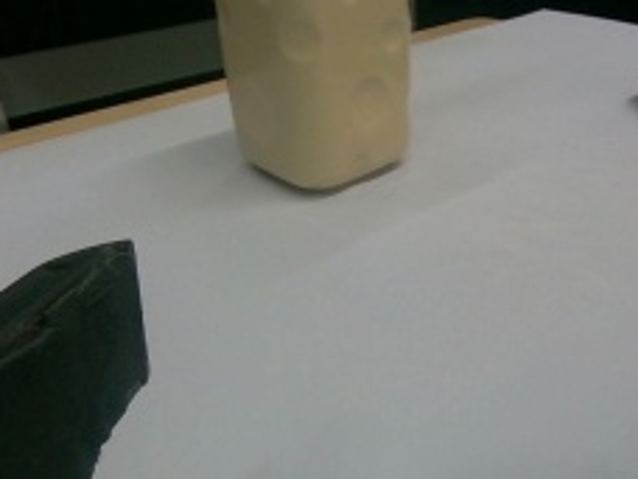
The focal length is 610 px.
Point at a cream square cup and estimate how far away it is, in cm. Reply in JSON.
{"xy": [314, 7], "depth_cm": 27.9}
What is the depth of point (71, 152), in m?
0.40
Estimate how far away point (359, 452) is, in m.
0.19
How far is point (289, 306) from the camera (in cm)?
25.3
